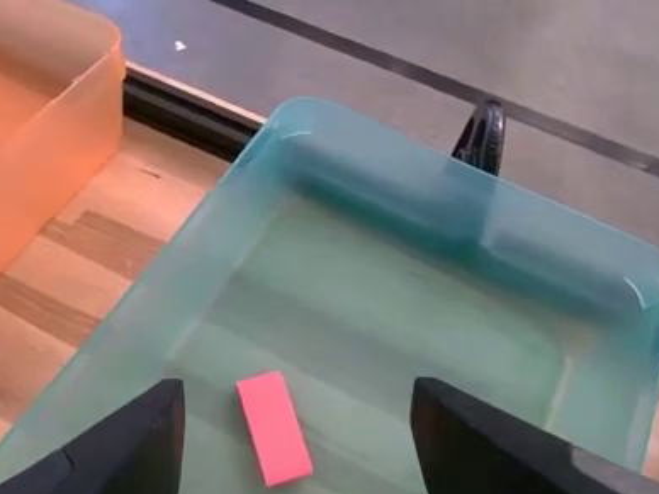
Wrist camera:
How far forward along the tool axis does the pink eraser at [264, 389] sit relative to the gripper's fingertips? Give it in inches.

4.9 in

Euclidean distance, fingertips → the mint-green bin at [366, 269]? Give it in inches.

7.6 in

am I lined up on the pink eraser at [264, 389] to within 1 in

no

